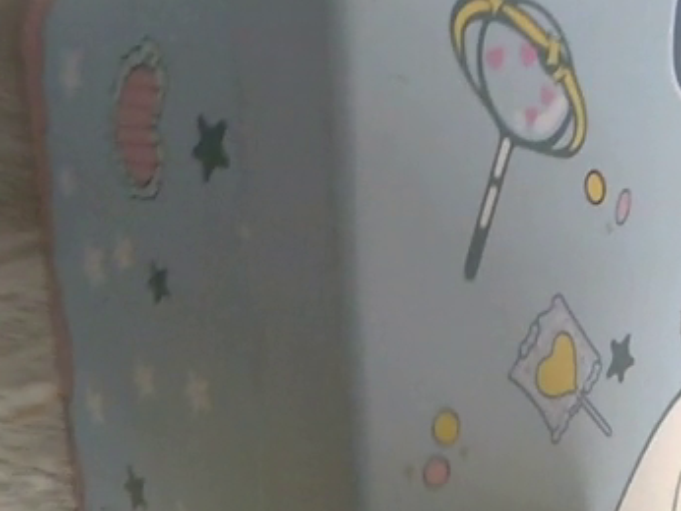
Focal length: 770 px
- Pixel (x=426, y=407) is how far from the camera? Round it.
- ~3 in.
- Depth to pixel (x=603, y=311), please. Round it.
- ~3 in.
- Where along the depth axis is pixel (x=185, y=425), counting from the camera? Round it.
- ~4 in.
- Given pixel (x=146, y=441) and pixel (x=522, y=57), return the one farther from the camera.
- Pixel (x=146, y=441).
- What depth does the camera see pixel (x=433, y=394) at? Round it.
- ~3 in.
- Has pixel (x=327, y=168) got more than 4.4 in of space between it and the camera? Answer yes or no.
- No.
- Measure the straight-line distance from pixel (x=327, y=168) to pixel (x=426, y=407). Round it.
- ~1 in.
